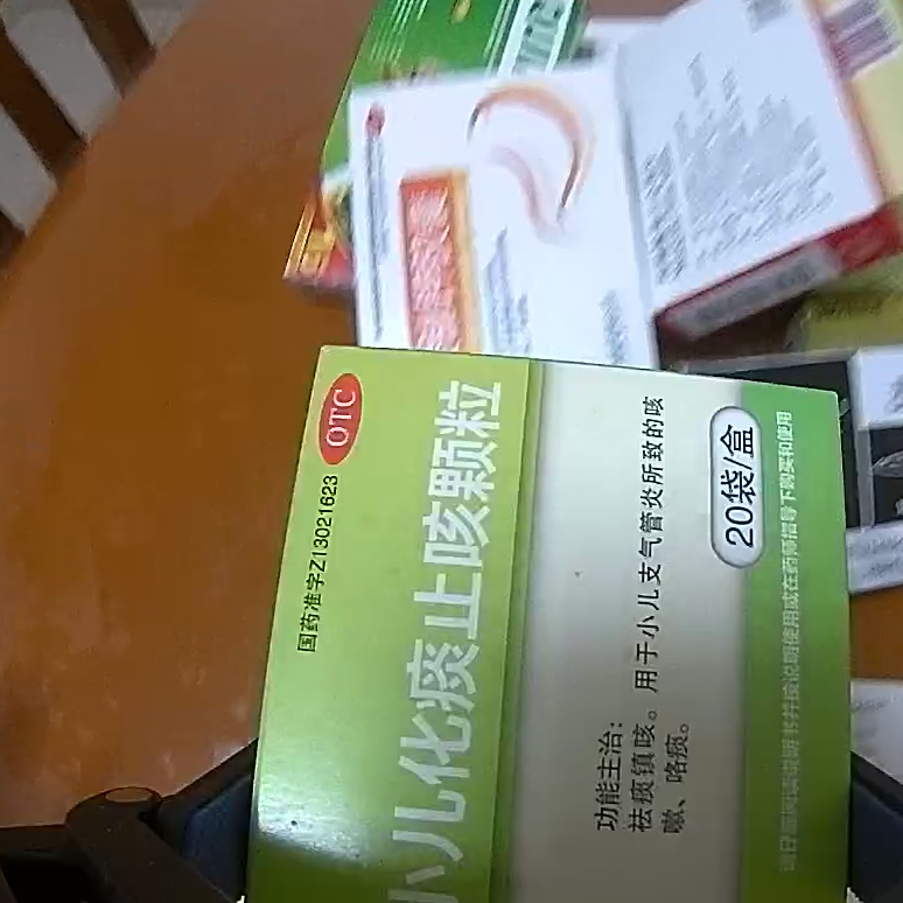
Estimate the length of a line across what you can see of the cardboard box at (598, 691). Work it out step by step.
Actual size ≈ 7.8 cm
Endpoints: (268, 673), (848, 706)
Size in the image = √((848 − 268)² + (706 − 673)²) = 581 px
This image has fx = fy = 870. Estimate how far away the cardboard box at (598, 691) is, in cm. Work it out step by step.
Depth = focal length × actual size ÷ size in the image = 870 × 7.8 ÷ 581 = 11.7 cm
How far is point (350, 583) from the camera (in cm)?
11.1
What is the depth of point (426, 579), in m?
0.112
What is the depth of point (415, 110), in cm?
23.1
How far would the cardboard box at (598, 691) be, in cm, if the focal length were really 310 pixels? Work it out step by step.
Depth = focal length × actual size ÷ size in the image = 310 × 7.8 ÷ 581 = 4.2 cm
